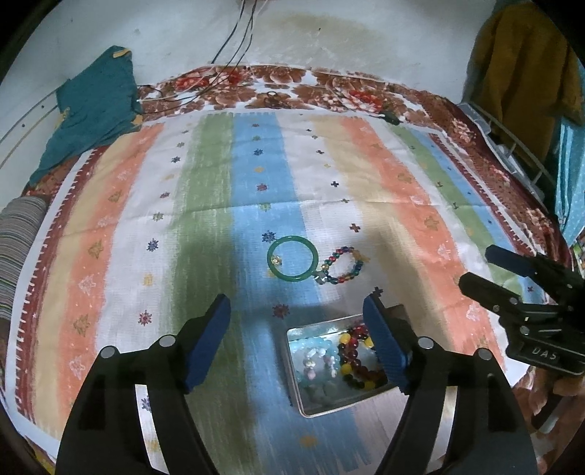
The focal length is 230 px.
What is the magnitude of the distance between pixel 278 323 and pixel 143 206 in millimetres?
318

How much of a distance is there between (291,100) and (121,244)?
0.67 meters

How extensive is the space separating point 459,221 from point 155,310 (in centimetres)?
62.0

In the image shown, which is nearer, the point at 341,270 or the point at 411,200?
the point at 341,270

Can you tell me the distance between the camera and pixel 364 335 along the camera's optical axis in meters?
0.27

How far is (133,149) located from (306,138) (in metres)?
0.46

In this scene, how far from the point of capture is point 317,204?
1.280 feet

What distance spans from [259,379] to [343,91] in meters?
0.93

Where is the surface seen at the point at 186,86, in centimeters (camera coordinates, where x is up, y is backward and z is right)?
(59.8, -63.6, -42.3)

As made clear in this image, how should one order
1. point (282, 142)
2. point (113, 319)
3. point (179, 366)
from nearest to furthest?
point (179, 366) → point (113, 319) → point (282, 142)

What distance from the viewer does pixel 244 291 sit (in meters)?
0.29

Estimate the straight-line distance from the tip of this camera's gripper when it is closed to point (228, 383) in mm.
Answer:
170

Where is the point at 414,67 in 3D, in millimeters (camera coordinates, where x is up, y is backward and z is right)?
(861, -750, 583)

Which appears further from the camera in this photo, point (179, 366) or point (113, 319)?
point (113, 319)

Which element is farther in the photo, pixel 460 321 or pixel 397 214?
pixel 397 214

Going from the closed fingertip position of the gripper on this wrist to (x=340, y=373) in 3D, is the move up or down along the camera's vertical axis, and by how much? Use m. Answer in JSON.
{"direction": "down", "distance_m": 0.127}

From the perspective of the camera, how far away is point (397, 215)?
40.4 cm

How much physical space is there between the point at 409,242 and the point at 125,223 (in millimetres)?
515

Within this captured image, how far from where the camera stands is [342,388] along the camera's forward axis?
0.742 ft

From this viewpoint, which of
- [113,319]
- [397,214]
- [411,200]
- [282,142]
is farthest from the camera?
[282,142]

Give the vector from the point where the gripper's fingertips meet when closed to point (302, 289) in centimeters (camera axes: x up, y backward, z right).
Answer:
(-3.1, -17.2, 0.9)

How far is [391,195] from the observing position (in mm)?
436

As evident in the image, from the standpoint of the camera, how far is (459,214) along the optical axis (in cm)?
45.4

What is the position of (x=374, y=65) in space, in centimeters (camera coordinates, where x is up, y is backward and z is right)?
(81.3, -75.6, 36.0)

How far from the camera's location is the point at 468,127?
780 millimetres

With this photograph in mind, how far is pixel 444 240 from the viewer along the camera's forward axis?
39.1 cm

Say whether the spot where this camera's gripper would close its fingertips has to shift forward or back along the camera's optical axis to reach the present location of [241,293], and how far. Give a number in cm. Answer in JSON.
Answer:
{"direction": "forward", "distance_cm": 15.5}
